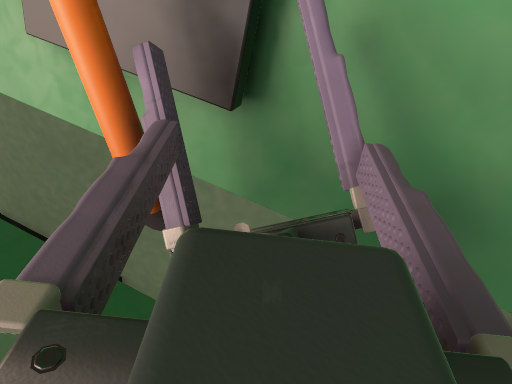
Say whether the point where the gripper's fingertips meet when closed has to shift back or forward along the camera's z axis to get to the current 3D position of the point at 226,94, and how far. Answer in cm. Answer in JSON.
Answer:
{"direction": "forward", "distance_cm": 7.8}

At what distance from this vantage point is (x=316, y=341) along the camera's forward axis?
0.037 m

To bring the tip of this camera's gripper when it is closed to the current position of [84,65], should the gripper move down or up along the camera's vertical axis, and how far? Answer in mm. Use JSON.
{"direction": "up", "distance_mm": 46}

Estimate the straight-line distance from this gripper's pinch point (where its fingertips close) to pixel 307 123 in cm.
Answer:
10.0

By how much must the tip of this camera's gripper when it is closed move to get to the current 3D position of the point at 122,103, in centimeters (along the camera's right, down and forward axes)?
(-7.9, -2.9, 3.6)

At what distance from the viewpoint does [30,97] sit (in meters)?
0.354

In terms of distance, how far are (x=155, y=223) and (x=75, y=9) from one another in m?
0.127

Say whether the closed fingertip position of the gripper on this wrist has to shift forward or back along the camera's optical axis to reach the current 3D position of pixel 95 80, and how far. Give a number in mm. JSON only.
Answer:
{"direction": "forward", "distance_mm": 27}

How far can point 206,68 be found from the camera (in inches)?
9.53

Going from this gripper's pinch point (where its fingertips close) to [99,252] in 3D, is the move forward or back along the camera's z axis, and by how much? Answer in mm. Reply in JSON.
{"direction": "back", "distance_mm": 77}

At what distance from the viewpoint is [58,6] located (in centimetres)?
18.1

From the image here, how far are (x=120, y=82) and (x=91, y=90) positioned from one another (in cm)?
1.5

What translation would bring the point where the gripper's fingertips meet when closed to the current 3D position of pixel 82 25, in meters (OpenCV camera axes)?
(-0.092, -0.063, 0.017)

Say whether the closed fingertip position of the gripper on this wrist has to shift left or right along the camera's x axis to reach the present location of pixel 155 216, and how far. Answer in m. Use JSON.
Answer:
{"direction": "left", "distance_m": 0.071}

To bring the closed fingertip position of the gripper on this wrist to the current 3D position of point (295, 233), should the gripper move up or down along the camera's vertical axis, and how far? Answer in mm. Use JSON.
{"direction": "down", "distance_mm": 37}

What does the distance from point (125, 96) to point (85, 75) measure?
2.2 cm

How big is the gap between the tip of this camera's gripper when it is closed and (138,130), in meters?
0.088

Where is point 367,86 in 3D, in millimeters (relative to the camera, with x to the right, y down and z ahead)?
(69, -65, 232)

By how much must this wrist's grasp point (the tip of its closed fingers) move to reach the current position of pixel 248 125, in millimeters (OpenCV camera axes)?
(-12, -30, 110)

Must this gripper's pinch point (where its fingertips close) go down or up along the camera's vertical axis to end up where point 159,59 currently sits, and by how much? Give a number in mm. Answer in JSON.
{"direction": "up", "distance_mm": 53}
